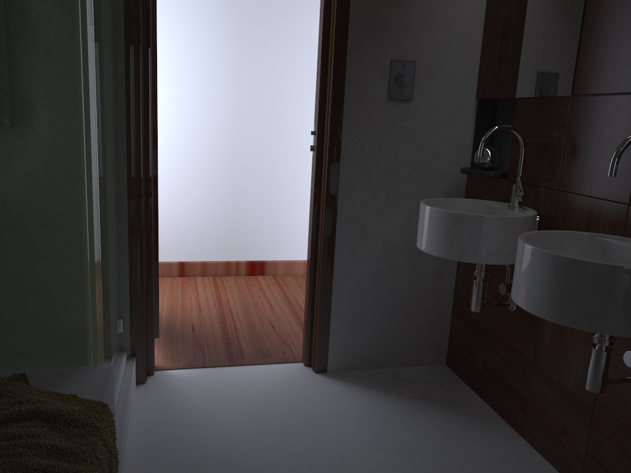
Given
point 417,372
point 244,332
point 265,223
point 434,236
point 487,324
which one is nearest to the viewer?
point 434,236

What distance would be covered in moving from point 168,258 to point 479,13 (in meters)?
2.55

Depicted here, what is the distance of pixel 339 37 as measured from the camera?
222 cm

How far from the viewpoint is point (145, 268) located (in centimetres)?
229

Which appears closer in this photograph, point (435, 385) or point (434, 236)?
point (434, 236)

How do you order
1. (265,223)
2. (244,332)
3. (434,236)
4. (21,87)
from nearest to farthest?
(21,87)
(434,236)
(244,332)
(265,223)

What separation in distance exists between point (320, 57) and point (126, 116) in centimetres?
83

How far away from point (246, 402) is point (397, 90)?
1449 mm

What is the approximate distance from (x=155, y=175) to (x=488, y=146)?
142cm

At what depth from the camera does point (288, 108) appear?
12.5 ft

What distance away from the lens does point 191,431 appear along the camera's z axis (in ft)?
6.61

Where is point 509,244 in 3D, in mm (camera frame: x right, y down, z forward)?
(653, 26, 1841)

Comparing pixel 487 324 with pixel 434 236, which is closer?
pixel 434 236

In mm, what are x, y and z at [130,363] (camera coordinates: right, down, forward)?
(-763, 522, 2252)

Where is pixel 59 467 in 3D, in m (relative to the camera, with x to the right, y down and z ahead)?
(-0.47, 0.43, 1.01)

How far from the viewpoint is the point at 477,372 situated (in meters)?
2.40

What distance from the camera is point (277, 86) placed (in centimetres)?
376

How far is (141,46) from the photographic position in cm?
208

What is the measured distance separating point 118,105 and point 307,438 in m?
1.44

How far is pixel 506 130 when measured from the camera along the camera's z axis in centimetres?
239

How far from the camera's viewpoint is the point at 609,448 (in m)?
1.67

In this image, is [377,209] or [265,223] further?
[265,223]

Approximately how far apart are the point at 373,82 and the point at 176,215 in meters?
1.98
